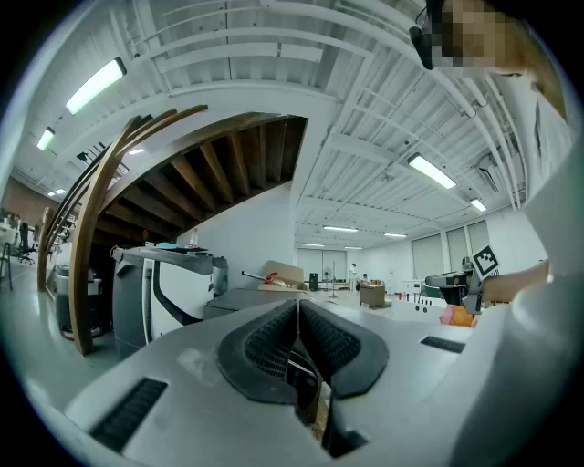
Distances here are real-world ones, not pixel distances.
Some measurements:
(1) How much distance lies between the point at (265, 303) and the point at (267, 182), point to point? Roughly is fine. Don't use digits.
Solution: one hundred eighty-seven centimetres
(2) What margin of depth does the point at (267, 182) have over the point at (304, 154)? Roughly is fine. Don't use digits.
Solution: sixty-one centimetres
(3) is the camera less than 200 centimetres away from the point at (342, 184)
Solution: no
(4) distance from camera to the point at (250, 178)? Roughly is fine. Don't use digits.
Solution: one hundred eighty-one centimetres
